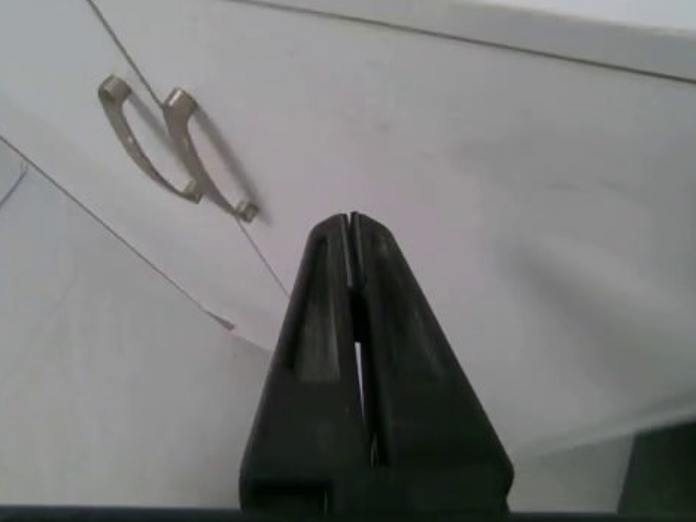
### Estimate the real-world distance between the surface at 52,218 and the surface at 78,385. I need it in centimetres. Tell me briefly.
Roughly 46cm in a straight line.

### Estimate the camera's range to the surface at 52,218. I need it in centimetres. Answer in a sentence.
It's roughly 116cm from the lens.

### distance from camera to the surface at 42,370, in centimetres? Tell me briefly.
99cm, roughly.

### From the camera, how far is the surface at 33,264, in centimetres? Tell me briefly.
Depth: 111cm.

